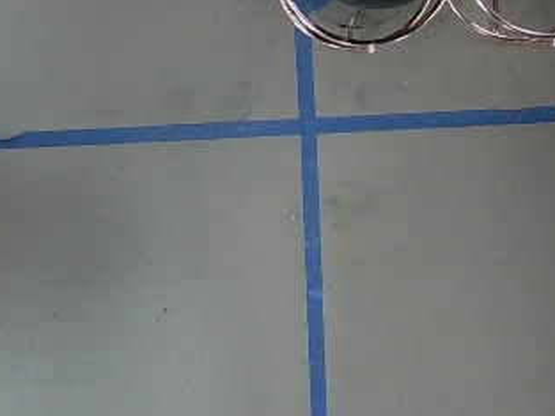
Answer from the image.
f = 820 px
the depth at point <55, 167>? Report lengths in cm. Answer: 50.1
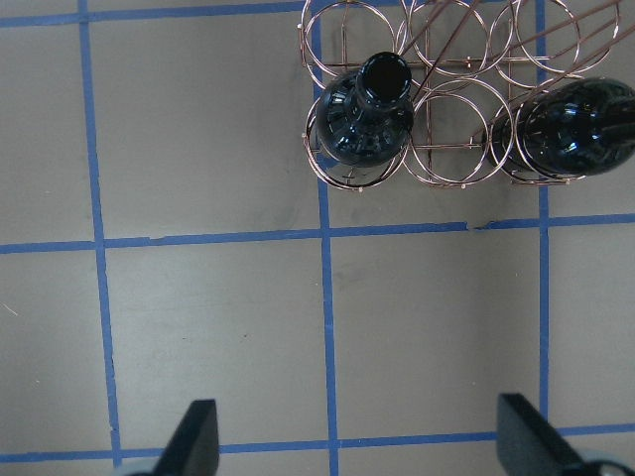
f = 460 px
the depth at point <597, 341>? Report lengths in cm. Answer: 51.0
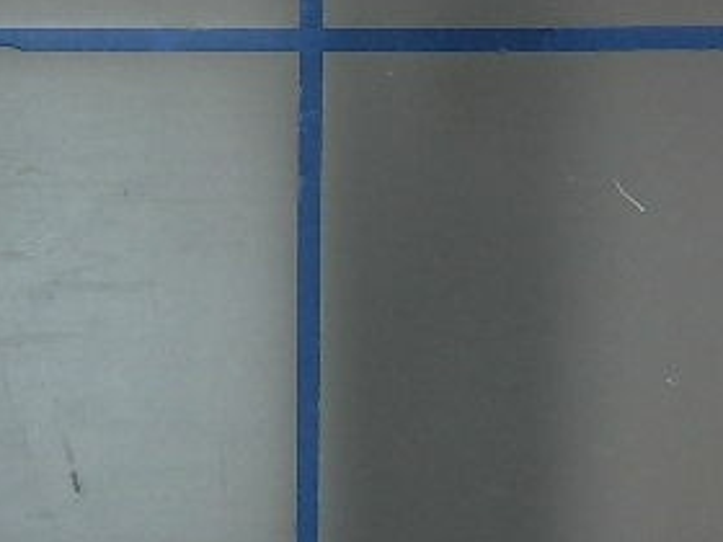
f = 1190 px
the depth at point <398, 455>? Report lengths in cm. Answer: 53.8
